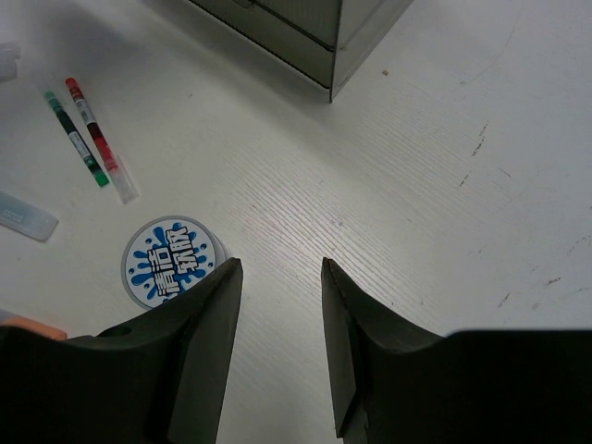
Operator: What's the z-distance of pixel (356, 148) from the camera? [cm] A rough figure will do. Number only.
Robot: 32
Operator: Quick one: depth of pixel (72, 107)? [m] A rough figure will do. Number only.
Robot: 0.34
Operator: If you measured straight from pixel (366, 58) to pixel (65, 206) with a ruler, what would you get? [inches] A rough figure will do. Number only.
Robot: 12
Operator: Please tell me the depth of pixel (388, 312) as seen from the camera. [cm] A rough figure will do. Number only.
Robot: 9
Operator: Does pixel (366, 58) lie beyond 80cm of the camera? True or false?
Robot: false
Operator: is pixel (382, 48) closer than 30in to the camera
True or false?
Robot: true
